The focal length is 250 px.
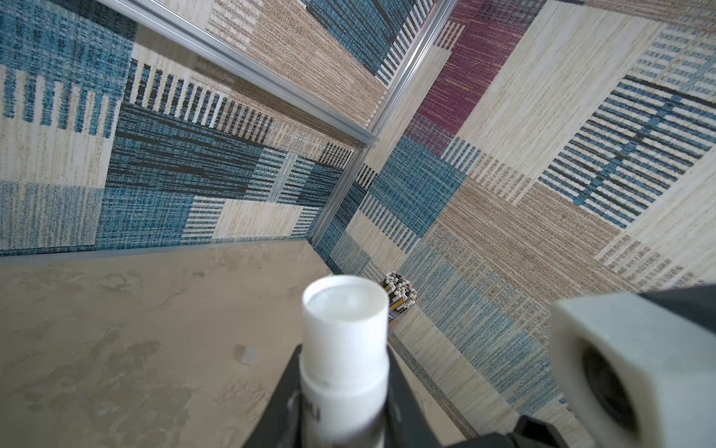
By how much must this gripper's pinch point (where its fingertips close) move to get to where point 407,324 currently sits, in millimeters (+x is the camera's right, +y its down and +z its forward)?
(180, 233, 612)

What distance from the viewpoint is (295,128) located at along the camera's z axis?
0.606 metres

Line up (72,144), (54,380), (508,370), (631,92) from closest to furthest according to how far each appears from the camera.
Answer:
(54,380) < (72,144) < (631,92) < (508,370)

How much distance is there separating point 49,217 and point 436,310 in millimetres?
786

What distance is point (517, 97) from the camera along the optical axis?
56.0 cm

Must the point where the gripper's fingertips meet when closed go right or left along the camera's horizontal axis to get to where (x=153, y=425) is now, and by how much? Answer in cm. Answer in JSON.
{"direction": "left", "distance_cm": 23.0}

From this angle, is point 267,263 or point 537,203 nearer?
point 537,203

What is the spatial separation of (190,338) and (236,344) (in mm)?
75

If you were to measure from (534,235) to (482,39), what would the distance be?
450 millimetres

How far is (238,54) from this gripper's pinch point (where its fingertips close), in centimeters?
43.7

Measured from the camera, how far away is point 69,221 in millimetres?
409

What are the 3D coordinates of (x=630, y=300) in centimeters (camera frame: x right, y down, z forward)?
(7.8, 2.1, 6.8)

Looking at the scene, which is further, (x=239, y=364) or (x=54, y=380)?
(x=239, y=364)

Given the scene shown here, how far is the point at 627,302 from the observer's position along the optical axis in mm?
67

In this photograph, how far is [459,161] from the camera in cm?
63.1

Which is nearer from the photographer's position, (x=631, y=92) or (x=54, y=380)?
(x=54, y=380)

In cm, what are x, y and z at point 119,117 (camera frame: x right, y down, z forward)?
(-33.9, -14.1, 38.0)

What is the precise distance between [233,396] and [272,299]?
0.668 ft

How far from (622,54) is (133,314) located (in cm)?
94.6

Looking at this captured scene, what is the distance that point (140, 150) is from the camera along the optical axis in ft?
1.383

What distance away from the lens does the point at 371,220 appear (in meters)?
0.782

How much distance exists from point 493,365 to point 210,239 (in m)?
0.726

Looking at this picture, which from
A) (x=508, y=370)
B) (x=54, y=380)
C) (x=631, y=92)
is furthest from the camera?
(x=508, y=370)

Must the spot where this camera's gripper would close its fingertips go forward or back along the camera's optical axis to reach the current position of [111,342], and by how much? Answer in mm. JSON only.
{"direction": "forward", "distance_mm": 253}

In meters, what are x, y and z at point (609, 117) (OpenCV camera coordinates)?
(0.503, -0.175, 0.473)

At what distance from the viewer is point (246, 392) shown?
388 mm

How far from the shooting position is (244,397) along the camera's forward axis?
1.253ft
